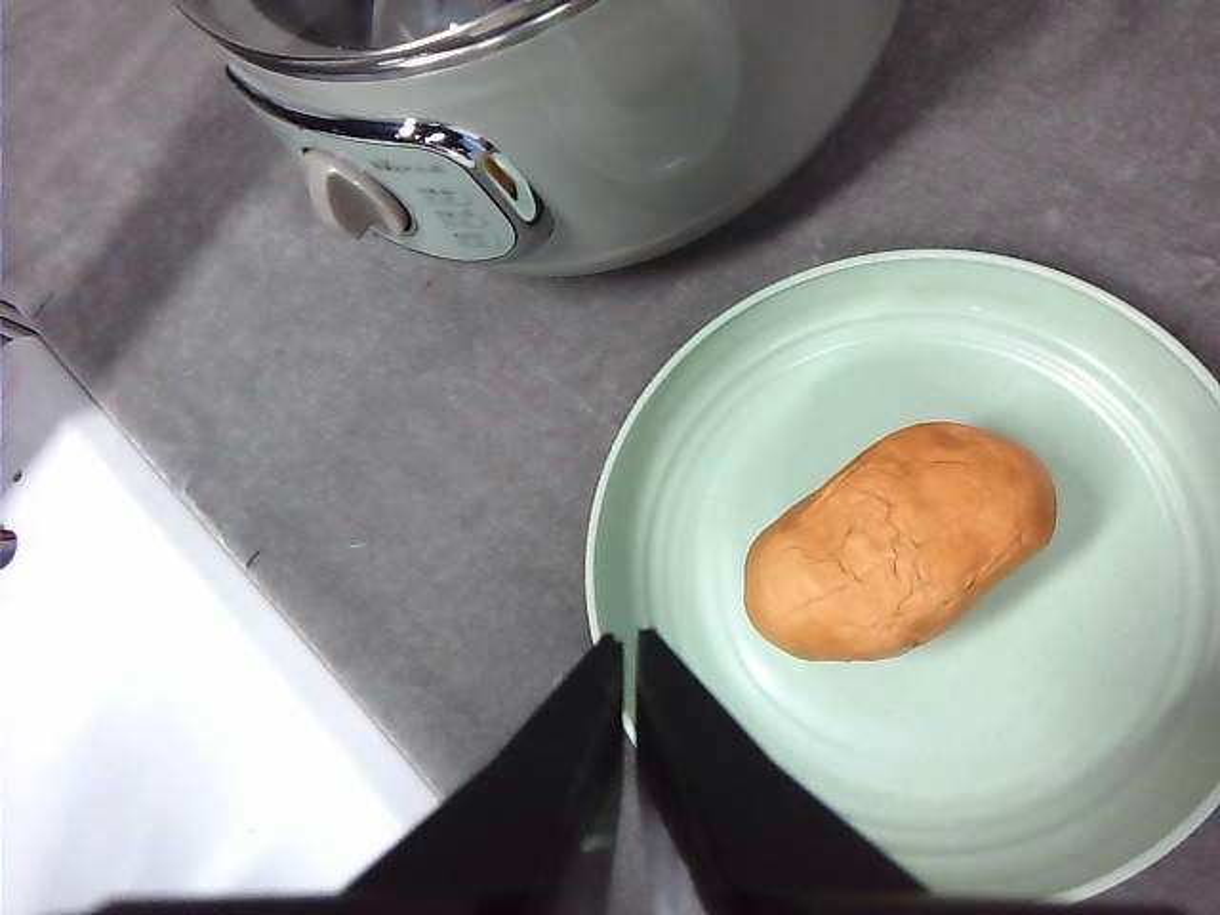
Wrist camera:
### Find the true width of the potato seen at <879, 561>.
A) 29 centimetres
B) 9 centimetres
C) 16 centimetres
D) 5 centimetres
D)

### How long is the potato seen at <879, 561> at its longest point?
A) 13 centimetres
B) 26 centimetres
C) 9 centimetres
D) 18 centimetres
C)

